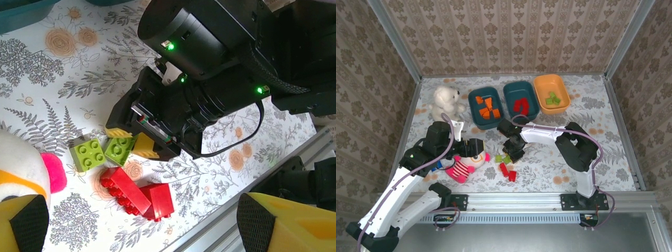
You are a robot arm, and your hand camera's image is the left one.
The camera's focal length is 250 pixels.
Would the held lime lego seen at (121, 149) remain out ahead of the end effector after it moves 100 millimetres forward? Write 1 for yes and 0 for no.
1
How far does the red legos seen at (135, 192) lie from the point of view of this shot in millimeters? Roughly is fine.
302
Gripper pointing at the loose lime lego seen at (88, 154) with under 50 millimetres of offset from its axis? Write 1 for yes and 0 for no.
0
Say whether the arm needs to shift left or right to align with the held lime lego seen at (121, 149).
left
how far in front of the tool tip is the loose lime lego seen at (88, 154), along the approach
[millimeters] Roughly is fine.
176
